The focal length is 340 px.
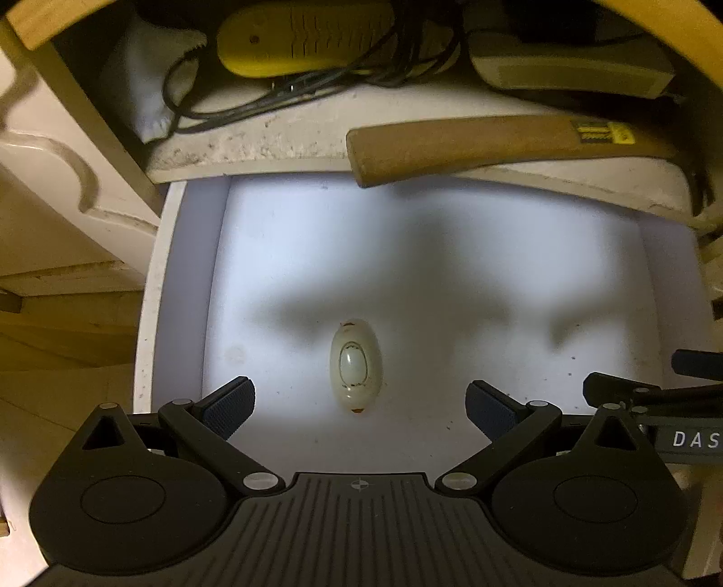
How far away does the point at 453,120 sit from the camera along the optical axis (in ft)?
0.40

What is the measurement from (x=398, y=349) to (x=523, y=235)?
116 mm

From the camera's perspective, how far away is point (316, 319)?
0.621 ft

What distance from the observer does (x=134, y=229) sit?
151 millimetres

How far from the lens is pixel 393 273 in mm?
197

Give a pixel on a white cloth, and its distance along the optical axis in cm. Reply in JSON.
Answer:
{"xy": [149, 76], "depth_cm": 10.8}

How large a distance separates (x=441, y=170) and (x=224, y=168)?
0.10 metres

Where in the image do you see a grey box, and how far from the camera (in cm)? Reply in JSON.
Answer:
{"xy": [569, 67], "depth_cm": 11.7}

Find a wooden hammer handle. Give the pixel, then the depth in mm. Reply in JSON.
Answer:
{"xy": [497, 144], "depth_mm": 122}

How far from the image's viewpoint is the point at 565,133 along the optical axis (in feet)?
0.40

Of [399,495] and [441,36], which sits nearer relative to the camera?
[399,495]

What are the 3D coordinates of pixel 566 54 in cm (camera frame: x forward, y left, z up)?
(11.0, -10.6, 12.7)

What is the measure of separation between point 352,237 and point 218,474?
16.3 centimetres

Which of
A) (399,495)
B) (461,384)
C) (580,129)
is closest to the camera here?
(399,495)

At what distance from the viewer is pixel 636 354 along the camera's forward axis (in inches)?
7.18

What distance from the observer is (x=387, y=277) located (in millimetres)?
196

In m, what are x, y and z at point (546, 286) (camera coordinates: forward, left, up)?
(0.196, -0.122, 0.010)

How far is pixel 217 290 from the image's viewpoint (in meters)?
0.19

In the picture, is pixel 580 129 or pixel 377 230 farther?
pixel 377 230

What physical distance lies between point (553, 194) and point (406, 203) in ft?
0.39

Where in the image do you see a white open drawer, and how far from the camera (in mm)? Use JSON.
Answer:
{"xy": [180, 307], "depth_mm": 155}
